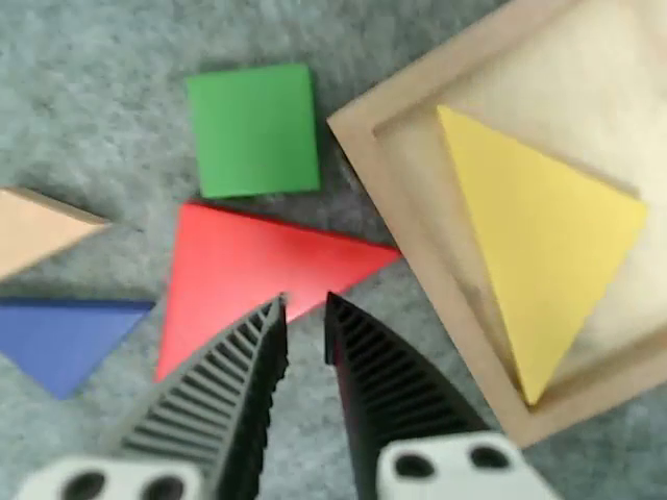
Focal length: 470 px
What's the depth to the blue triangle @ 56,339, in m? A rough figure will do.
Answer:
Approx. 0.15 m.
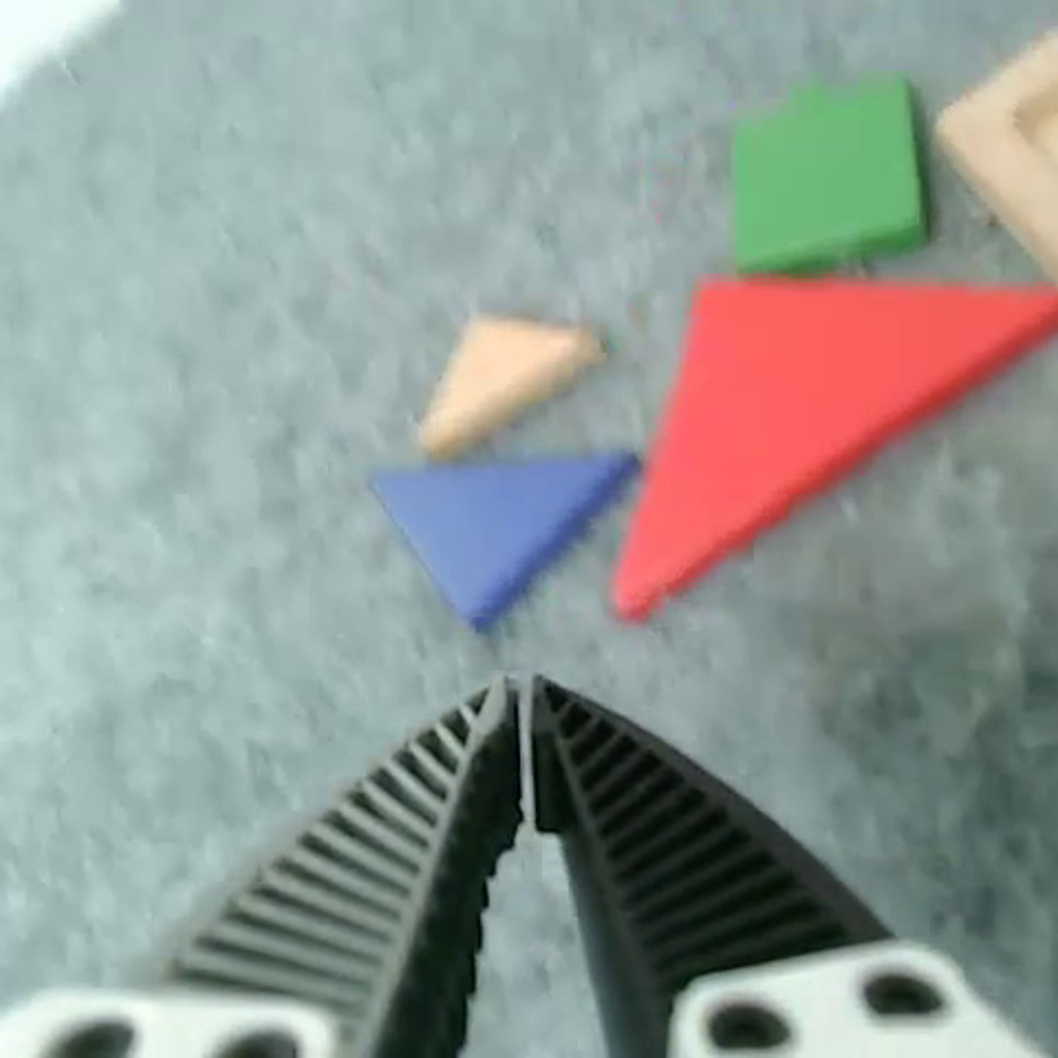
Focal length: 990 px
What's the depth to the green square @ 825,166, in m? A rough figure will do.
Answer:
Approx. 0.19 m.
